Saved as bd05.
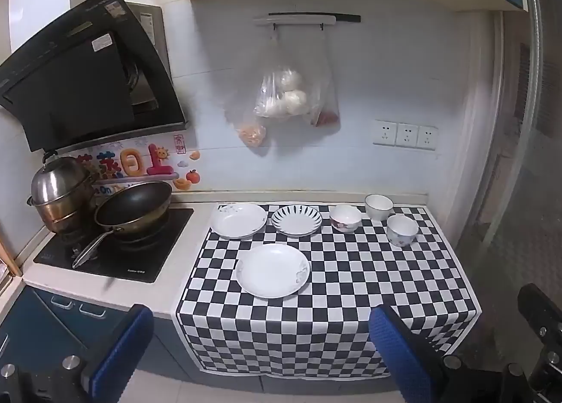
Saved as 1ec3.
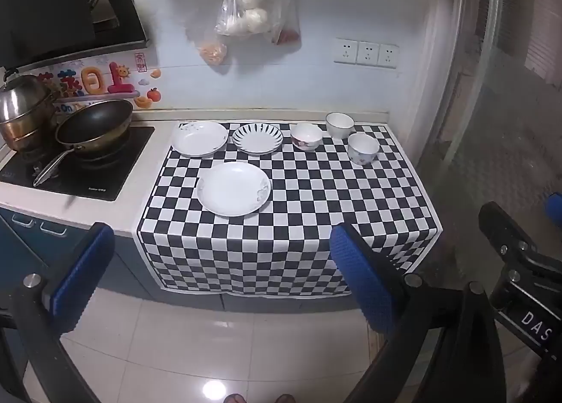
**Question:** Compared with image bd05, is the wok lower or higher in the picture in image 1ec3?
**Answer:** higher

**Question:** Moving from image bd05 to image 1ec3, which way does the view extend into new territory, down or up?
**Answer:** down

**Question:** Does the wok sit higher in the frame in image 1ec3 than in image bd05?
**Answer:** yes

